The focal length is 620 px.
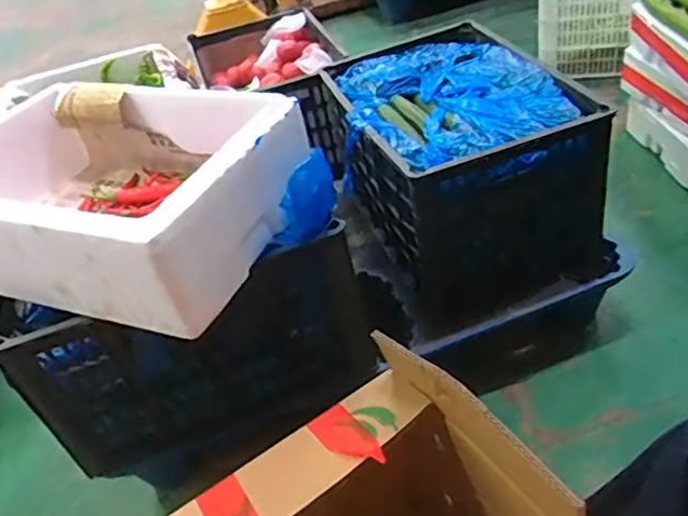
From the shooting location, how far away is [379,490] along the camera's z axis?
901mm

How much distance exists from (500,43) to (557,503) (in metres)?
0.89

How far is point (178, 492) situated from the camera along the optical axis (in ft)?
3.56

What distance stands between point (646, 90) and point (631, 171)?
0.23m

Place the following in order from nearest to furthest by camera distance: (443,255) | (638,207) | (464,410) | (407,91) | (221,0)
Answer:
(464,410), (443,255), (407,91), (638,207), (221,0)

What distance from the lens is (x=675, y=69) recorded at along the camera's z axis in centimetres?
137.5

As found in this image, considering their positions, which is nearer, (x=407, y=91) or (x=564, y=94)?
(x=564, y=94)

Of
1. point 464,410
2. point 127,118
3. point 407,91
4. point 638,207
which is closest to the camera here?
point 464,410

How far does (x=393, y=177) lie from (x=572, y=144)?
0.28 metres

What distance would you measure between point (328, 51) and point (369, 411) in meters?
0.97

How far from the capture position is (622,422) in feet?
3.21

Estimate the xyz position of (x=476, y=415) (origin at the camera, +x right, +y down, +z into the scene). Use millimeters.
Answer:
(135, 159, 621)

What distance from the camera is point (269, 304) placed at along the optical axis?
33.73 inches

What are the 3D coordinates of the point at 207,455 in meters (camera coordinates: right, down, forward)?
(-0.225, 0.327, 1.040)

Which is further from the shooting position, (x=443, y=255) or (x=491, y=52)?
(x=491, y=52)

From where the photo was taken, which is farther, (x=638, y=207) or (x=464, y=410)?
(x=638, y=207)

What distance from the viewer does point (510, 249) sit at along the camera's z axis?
106.9cm

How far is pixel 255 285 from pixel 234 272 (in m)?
0.07

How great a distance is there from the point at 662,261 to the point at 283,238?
2.809 ft

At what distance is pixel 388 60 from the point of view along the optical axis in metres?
1.21

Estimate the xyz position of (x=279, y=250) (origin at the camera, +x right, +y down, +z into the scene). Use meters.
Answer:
(-0.082, -0.009, 0.788)

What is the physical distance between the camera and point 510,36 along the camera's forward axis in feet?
7.55

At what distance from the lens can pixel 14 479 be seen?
1135mm
